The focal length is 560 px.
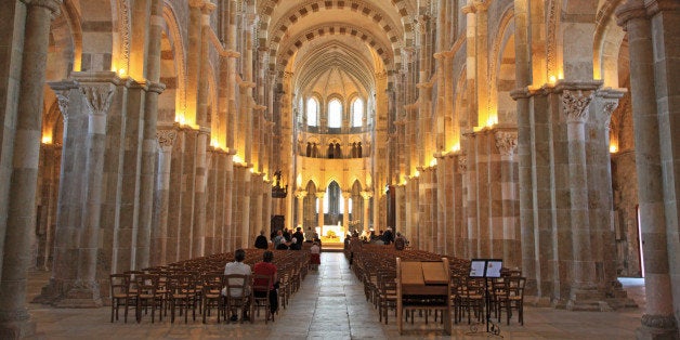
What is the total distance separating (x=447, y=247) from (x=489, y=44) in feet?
28.7

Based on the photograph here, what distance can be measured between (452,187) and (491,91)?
5.87 metres

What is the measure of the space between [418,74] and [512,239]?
19.1m

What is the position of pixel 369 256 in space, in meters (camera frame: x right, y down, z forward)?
(0.94, 2.71, 17.72)

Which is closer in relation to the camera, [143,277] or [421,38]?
[143,277]

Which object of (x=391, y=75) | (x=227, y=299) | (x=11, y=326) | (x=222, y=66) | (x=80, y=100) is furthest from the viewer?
(x=391, y=75)

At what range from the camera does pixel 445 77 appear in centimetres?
2403

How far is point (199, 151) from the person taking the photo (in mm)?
18844

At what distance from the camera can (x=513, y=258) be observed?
16359mm

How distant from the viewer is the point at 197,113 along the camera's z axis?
1884 cm

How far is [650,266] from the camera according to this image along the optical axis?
793 cm

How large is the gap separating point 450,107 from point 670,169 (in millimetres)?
16004

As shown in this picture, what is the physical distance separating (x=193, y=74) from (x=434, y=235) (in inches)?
558

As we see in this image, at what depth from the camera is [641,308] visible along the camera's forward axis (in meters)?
12.5

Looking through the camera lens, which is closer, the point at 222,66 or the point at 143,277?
the point at 143,277

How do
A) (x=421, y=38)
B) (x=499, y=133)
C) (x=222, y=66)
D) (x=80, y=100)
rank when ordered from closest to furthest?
(x=80, y=100)
(x=499, y=133)
(x=222, y=66)
(x=421, y=38)

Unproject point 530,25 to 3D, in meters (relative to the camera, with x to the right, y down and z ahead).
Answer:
(4.62, -3.52, 13.71)

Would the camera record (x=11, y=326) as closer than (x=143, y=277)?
Yes

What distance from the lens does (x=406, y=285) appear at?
29.5 ft

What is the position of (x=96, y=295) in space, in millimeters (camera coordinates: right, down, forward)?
(-5034, 2590, 11672)

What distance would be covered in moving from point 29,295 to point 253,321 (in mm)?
7063

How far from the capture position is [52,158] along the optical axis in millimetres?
23516

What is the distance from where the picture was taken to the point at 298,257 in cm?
1819
